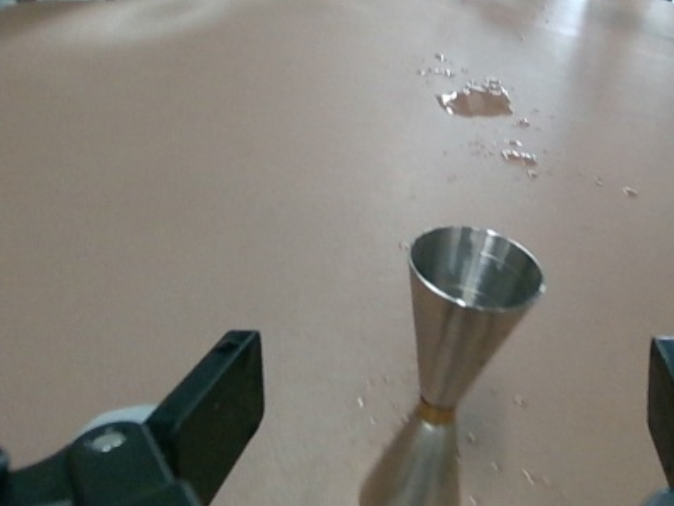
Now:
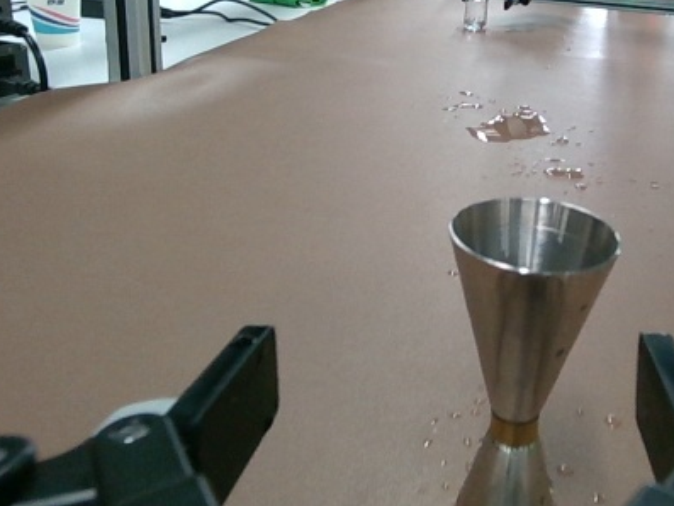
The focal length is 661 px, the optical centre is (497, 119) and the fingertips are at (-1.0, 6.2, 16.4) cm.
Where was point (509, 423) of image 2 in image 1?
[433, 407]
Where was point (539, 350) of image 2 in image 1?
[465, 361]
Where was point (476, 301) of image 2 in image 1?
[421, 316]
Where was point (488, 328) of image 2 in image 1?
[428, 339]
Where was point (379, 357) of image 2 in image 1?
[329, 318]
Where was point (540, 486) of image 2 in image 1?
[450, 457]
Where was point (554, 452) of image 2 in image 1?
[466, 424]
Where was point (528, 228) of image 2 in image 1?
[474, 253]
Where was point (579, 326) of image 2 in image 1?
[500, 344]
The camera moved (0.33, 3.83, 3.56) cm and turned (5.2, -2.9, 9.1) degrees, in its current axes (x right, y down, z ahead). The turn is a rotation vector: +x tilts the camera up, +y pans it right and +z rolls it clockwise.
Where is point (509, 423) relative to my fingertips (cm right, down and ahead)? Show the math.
Same point in image 1: (433, 407)
Lens distortion: small
With the camera's turn undone = (433, 407) rotated by (-5.2, 2.9, -9.1) degrees = (518, 485)
Disparity in y = 485 - 423 = 62 px
Pixels from centre = 485 - 119 = 366 px
Depth = (focal length · move down - pixels from centre · move ahead) / disparity = (661 · 3.83 - 366 · 3.56) / 62 = (2531.63 - 1302.96) / 62 = 1228.67 / 62 = 19.8 cm
Right of the camera = (x - centre x) · depth / focal length = (509 - 497) · 19.8 / 661 = 0.4 cm
Down from the camera = (y - centre y) · depth / focal length = (423 - 119) · 19.8 / 661 = 9.1 cm
From the fingertips = (right, down, depth) - fingertips = (0.4, 9.1, 19.8) - (-1.0, 6.2, 16.4) = (1.4, 2.9, 3.4) cm
Would the fingertips close on that exact spot? no
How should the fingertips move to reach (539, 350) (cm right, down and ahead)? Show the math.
Same point in image 1: (465, 361)
Lens distortion: small
With the camera's turn undone = (465, 361) rotated by (-5.2, 2.9, -9.1) degrees = (543, 431)
Disparity in y = 431 - 350 = 81 px
Pixels from centre = 431 - 119 = 312 px
Depth = (focal length · move down - pixels from centre · move ahead) / disparity = (661 · 3.83 - 312 · 3.56) / 81 = (2531.63 - 1110.72) / 81 = 1420.91 / 81 = 17.5 cm
Right of the camera = (x - centre x) · depth / focal length = (539 - 497) · 17.5 / 661 = 1.1 cm
Down from the camera = (y - centre y) · depth / focal length = (350 - 119) · 17.5 / 661 = 6.1 cm
From the fingertips = (right, down, depth) - fingertips = (1.1, 6.1, 17.5) - (-1.0, 6.2, 16.4) = (2.1, -0.1, 1.1) cm
Would the fingertips close on that exact spot? maybe
